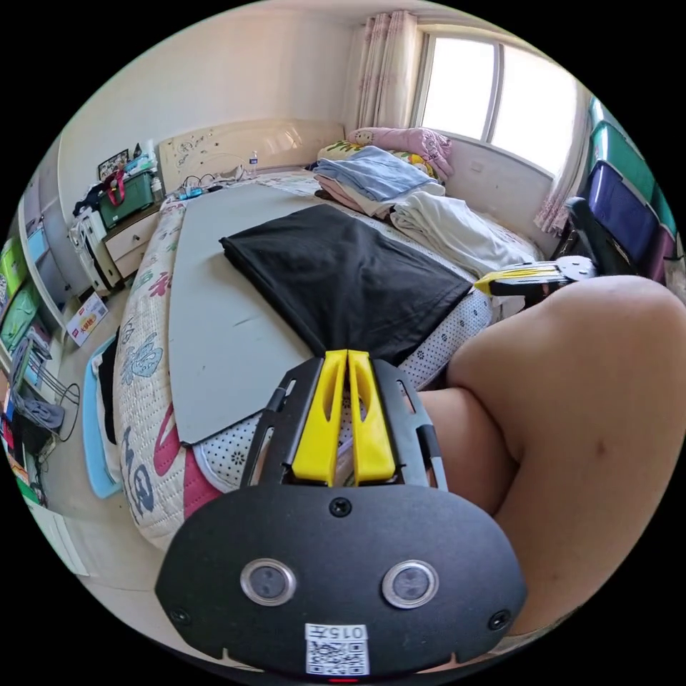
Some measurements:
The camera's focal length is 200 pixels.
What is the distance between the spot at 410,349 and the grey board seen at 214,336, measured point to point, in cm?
25.3 cm

